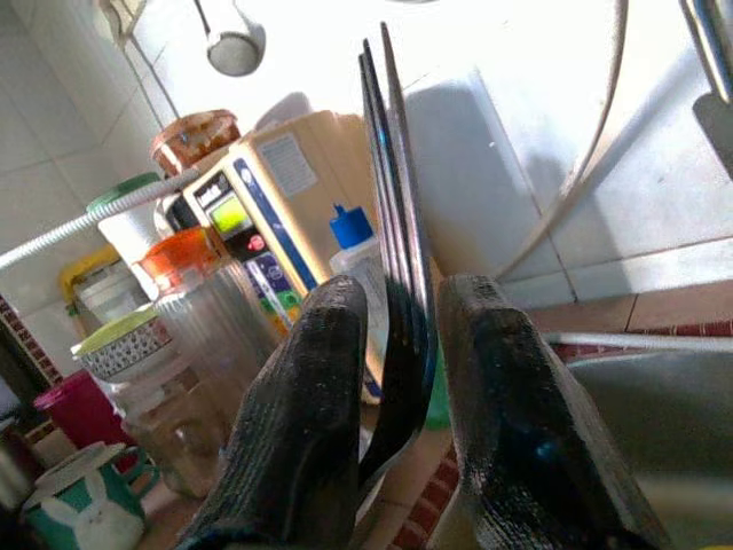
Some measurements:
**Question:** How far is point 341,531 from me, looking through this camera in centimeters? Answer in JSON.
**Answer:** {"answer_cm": 6.5}

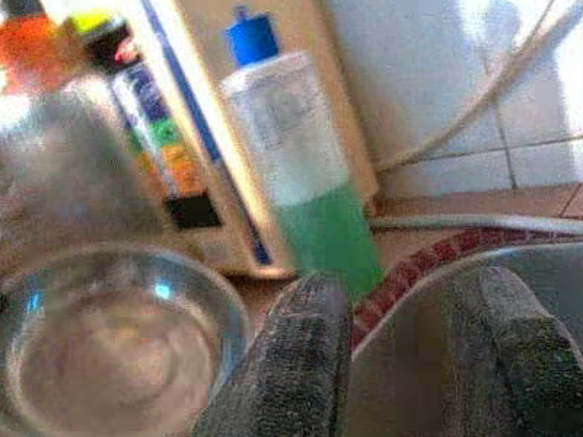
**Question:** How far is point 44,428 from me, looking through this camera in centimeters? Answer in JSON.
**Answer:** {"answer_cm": 31.7}

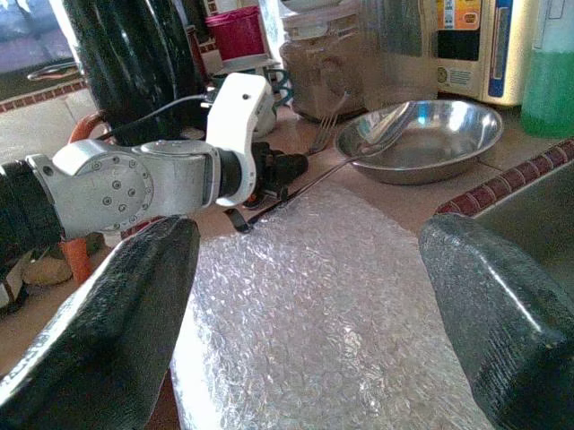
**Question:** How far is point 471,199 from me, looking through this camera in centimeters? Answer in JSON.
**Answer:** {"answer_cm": 31.0}

